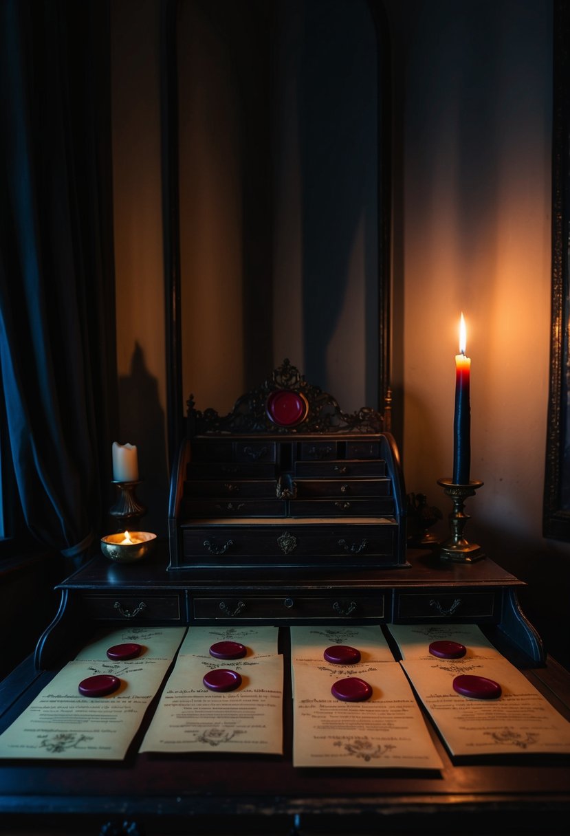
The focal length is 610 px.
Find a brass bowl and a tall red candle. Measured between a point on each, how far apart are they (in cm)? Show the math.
Brass bowl: at (128, 548), depth ≈ 80.0 cm
Tall red candle: at (461, 414), depth ≈ 82.9 cm
Gap in the image plane ≈ 47.6 cm
Depth gap = 82.9 - 80.0 = 2.9 cm
Total distance = √(gap in the image plane² + depth gap²) = √(47.6² + 2.9²) = 47.7 cm
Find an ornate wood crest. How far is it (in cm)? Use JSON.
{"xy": [285, 410], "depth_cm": 88.7}
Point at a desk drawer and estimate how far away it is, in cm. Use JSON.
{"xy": [291, 542], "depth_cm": 78.4}
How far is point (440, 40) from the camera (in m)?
0.98
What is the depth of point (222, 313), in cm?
107.0
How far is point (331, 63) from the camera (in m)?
1.04
